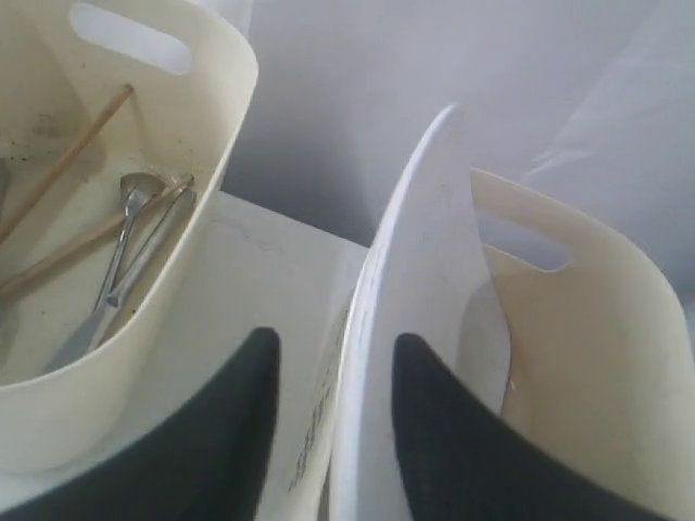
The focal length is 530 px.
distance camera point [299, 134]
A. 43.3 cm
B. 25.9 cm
A. 43.3 cm
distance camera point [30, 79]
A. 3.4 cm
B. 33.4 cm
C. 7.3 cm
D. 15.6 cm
B. 33.4 cm
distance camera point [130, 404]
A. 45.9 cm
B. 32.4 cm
B. 32.4 cm
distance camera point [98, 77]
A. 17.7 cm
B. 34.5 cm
B. 34.5 cm
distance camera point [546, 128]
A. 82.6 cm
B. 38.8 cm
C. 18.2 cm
B. 38.8 cm
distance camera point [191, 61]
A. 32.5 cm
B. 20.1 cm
A. 32.5 cm
